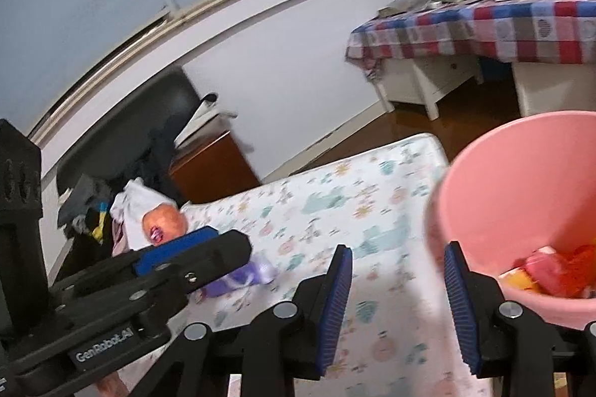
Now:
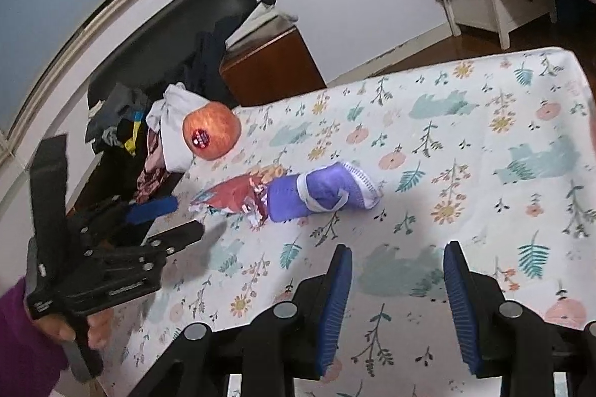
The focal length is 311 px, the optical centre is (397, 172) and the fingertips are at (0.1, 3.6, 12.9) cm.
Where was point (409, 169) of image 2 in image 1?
[296, 254]
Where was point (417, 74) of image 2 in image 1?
[311, 175]
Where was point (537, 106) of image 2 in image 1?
[391, 192]
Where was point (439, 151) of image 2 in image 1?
[317, 238]
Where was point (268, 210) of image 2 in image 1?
[206, 288]
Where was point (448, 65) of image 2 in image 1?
[333, 165]
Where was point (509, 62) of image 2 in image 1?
[377, 156]
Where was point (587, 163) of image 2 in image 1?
[413, 235]
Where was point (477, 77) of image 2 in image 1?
[352, 173]
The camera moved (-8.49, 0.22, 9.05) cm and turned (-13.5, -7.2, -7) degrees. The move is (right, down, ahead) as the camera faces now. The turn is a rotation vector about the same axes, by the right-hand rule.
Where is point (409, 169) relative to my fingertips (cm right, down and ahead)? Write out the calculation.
Match in image 1: (296, 254)
Lens distortion: too large to triangulate
Estimated depth ≈ 25.5 cm
Right of the camera = (x − centre x) × depth / focal length = (409 − 397) × 25.5 / 311 = 1.0 cm
Down from the camera = (y − centre y) × depth / focal length = (169 − 172) × 25.5 / 311 = -0.2 cm
From the fingertips = (right, down, depth) − fingertips = (1.0, -0.2, 25.5) − (0.1, 3.6, 12.9) = (0.9, -3.8, 12.6) cm
Between the fingers? no
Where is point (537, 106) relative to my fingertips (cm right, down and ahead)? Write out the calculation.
Match in image 1: (391, 192)
Lens distortion: too large to triangulate
Estimated depth ≈ 25.4 cm
Right of the camera ≈ 12.5 cm
Down from the camera ≈ -5.9 cm
From the fingertips = (right, down, depth) − fingertips = (12.5, -5.9, 25.4) − (0.1, 3.6, 12.9) = (12.4, -9.5, 12.5) cm
Between the fingers? no
